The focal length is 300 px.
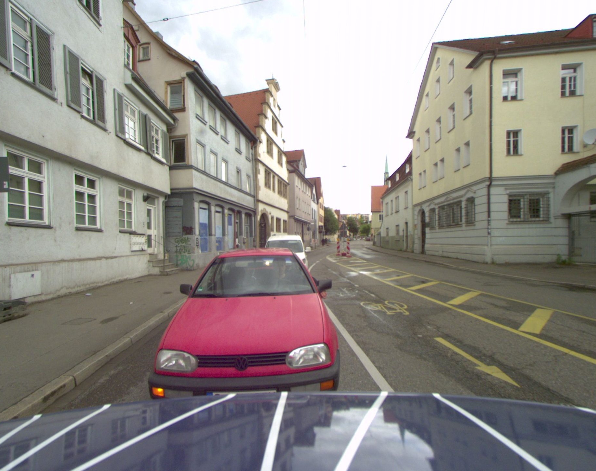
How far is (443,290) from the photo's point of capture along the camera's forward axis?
931 centimetres

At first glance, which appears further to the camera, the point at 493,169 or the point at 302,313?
the point at 493,169

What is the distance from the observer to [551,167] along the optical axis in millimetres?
15710

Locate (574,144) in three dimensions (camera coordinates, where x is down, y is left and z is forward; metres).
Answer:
(-4.55, -13.91, 15.78)

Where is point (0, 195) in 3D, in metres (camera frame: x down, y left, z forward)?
(-0.69, 5.21, 4.94)

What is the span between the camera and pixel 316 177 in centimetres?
6354

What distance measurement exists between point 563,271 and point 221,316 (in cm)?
1601

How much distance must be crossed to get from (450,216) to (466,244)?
2946 millimetres

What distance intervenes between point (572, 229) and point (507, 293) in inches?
402

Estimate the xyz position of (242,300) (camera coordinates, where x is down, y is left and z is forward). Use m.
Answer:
(0.93, 0.82, 4.20)

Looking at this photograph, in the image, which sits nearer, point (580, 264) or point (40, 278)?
point (40, 278)

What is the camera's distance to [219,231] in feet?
56.7

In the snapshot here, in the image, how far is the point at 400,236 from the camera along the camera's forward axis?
33.0 meters

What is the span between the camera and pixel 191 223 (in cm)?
1398

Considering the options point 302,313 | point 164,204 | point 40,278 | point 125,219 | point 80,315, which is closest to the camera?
point 302,313

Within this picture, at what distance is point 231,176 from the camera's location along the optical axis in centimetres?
1917

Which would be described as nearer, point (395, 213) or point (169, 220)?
point (169, 220)

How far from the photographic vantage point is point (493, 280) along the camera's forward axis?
463 inches

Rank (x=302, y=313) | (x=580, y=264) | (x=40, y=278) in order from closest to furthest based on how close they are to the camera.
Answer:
(x=302, y=313)
(x=40, y=278)
(x=580, y=264)

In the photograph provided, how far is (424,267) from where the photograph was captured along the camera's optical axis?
16.5 meters

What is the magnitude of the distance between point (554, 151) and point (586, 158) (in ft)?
4.76

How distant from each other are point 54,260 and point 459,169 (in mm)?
20911

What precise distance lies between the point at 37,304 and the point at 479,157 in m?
19.7
